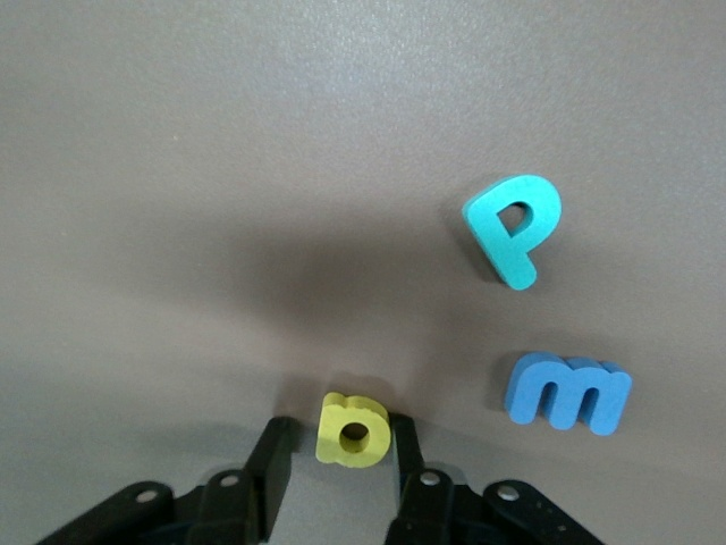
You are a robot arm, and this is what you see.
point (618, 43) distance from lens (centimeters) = 11.9
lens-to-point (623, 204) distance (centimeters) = 13.1
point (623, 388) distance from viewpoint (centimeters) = 14.0
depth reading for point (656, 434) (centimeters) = 15.2
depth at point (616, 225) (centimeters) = 13.2
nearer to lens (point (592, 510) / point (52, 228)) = point (52, 228)
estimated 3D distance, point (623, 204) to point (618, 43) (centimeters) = 4.4
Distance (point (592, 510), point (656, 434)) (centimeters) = 3.7
